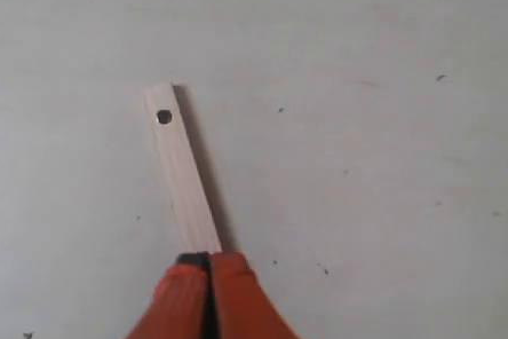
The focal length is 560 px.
How far should I advance the hand so its fingertips are level with the stick near (190, 207)? Report lengths in cm. Digits only.
14.9

Estimate how far the stick near (190, 207) sits to the left or right of the gripper tips. Report lengths in cm. Digits only. Use signs: + is right.
-0.9

